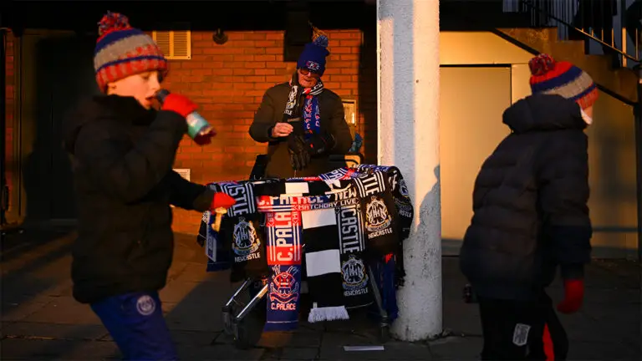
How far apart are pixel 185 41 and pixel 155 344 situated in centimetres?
754

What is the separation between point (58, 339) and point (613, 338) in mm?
4009

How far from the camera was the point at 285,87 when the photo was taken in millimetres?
5711

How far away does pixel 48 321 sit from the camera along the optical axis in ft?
19.1

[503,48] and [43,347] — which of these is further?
[503,48]

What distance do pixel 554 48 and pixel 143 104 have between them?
22.1ft

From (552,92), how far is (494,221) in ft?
2.39

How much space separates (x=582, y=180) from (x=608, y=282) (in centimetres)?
495

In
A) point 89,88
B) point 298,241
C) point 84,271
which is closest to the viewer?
point 84,271

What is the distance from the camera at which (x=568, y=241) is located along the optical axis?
3186 millimetres

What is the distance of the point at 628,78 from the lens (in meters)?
8.61

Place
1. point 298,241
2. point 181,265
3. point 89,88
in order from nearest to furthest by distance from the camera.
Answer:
point 298,241, point 181,265, point 89,88

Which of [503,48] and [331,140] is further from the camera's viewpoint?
[503,48]

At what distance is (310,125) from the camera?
5535mm

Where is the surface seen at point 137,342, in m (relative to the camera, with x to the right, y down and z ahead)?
(-0.70, 0.62, 2.88)

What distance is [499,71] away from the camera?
926 centimetres

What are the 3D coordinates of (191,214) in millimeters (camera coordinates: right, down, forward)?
(-1707, 445, 9859)

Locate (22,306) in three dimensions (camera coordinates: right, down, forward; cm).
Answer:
(-250, 105, 627)

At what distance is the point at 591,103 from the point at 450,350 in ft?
7.38

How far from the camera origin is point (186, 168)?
9.95 meters

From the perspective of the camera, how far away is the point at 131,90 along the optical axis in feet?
10.1

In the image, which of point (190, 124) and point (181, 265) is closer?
point (190, 124)

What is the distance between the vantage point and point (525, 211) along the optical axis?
3271mm
